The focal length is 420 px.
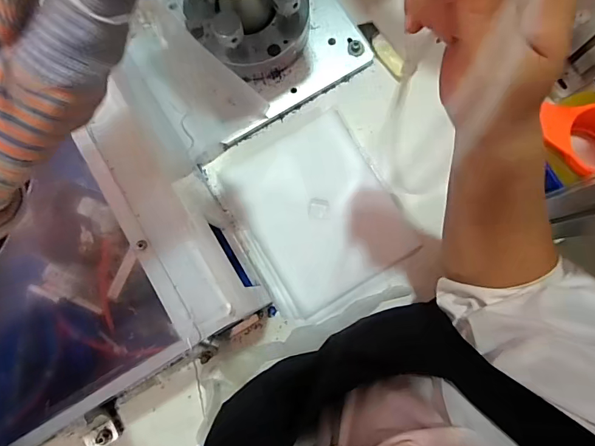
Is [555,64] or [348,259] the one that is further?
[348,259]

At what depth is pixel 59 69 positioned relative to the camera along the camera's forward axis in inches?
5.43

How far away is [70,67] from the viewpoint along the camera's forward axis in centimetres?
13.9

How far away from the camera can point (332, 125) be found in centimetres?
49.3

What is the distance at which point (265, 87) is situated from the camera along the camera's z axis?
0.499m

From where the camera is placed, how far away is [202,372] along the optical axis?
46.6cm

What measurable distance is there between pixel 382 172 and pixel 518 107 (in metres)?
0.295

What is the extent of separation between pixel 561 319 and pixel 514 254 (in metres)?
0.053

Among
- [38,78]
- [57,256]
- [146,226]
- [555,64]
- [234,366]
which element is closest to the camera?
[38,78]

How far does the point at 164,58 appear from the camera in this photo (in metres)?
0.493

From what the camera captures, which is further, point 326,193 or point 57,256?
point 326,193

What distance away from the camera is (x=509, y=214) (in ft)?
0.893

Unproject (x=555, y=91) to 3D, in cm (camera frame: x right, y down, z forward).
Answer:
(30.9, -15.7, 48.7)

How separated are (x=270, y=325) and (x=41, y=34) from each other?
38.3 centimetres

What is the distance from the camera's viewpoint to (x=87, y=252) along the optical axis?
0.396 metres

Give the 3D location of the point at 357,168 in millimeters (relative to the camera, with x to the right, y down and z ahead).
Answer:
(71, -64, 486)

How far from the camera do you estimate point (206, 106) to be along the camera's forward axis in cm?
49.3

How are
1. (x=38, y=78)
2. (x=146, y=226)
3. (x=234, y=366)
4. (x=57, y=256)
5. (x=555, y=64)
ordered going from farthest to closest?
(x=234, y=366) → (x=57, y=256) → (x=146, y=226) → (x=555, y=64) → (x=38, y=78)

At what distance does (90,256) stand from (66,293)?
0.122 feet

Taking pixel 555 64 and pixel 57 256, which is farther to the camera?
pixel 57 256

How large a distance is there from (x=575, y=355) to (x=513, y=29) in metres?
0.199

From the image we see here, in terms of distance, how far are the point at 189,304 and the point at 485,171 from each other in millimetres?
208

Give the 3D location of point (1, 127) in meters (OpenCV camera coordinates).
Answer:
(-0.098, -0.032, 0.144)
